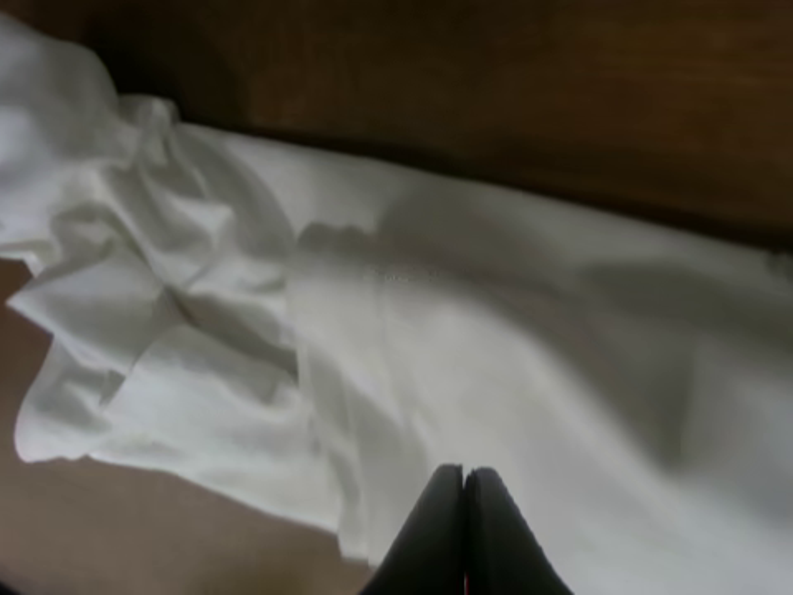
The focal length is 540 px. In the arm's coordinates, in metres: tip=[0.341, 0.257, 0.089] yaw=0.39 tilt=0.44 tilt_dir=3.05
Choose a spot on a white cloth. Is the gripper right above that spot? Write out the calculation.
White cloth: pixel (339, 321)
Where the gripper would land: (553, 371)
Gap right in the picture ≈ -0.069 m
Gap up in the picture ≈ 0.008 m
Picture right, in the arm's axes = (cos(yaw), sin(yaw)) = (cos(0.39), sin(0.39)) = (0.925, 0.380)
Picture up, in the arm's axes = (-sin(yaw), cos(yaw)) = (-0.380, 0.925)
Move = gap right × picture right + gap up × picture up = -0.069 × (0.925, 0.380) + 0.008 × (-0.380, 0.925) = (-0.067, -0.019) m
Target = tip + move = (0.341, 0.257) + (-0.067, -0.019) = (0.274, 0.238) m
Distance to move = √((-0.067)² + (-0.019)²) = 0.070 m
Lined up (within 0.02 m)? 0.070 ≥ 0.02, so no
